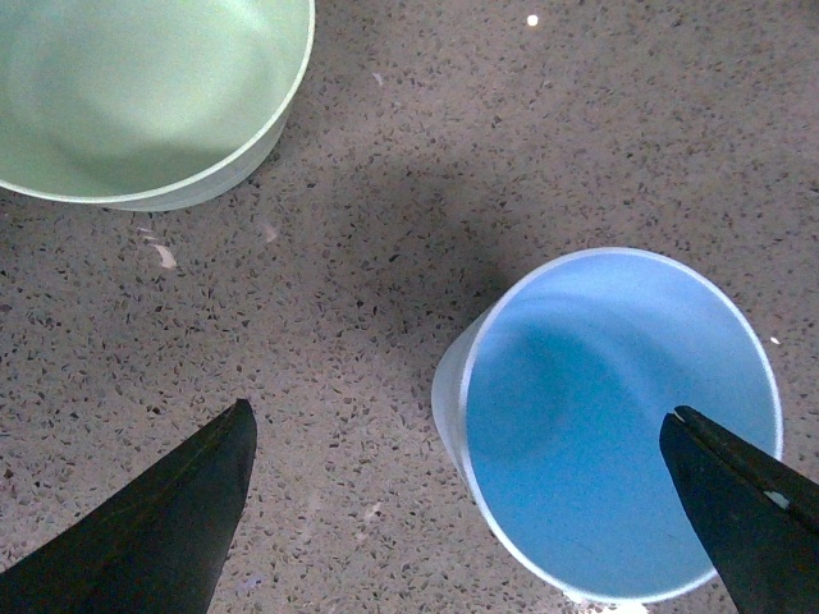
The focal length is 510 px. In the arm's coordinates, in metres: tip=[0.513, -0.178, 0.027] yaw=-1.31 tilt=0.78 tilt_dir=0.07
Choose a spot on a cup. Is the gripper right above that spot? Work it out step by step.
Cup: pixel (556, 390)
Where the gripper would land: (444, 422)
Error right in the image ≈ 0.065 m
Error up in the image ≈ 0.015 m
Image right, in the arm's axes = (cos(yaw), sin(yaw)) = (cos(-1.31), sin(-1.31)) = (0.258, -0.966)
Image up, in the arm's axes = (-sin(yaw), cos(yaw)) = (0.966, 0.258)
Move = error right × image right + error up × image up = 0.065 × (0.258, -0.966) + 0.015 × (0.966, 0.258) = (0.031, -0.059) m
Goal = tip + move = (0.513, -0.178) + (0.031, -0.059) = (0.544, -0.237) m
Distance to move = √(0.031² + (-0.059)²) = 0.067 m
Lined up (within 0.02 m)? 0.067 ≥ 0.02, so no
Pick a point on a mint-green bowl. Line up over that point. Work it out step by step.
Mint-green bowl: pixel (143, 105)
Where the gripper would land: (444, 422)
Error right in the image ≈ -0.093 m
Error up in the image ≈ 0.112 m
Image right, in the arm's axes = (cos(yaw), sin(yaw)) = (cos(-1.31), sin(-1.31)) = (0.258, -0.966)
Image up, in the arm's axes = (-sin(yaw), cos(yaw)) = (0.966, 0.258)
Move = error right × image right + error up × image up = -0.093 × (0.258, -0.966) + 0.112 × (0.966, 0.258) = (0.084, 0.119) m
Goal = tip + move = (0.513, -0.178) + (0.084, 0.119) = (0.597, -0.059) m
Distance to move = √(0.084² + 0.119²) = 0.146 m
Already lined up (within 0.02 m)? 0.146 ≥ 0.02, so no
